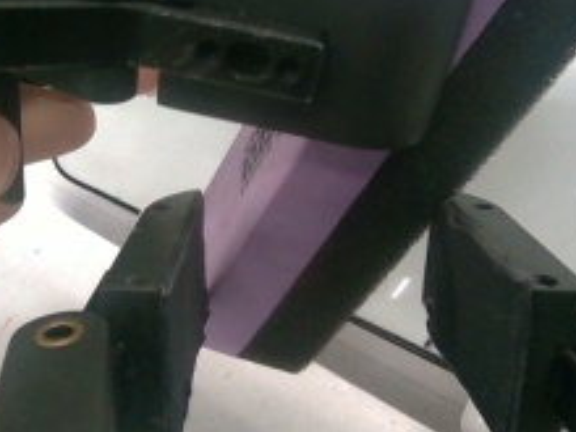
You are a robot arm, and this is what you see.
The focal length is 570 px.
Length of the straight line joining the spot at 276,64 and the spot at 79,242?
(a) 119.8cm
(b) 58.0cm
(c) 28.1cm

c

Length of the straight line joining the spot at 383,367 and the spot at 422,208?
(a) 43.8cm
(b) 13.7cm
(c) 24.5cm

b

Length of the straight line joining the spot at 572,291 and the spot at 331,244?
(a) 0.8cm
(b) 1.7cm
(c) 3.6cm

c

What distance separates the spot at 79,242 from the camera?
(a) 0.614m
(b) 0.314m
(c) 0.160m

b

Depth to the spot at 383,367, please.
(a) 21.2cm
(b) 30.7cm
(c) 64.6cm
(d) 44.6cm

a

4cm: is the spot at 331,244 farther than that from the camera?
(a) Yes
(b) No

a

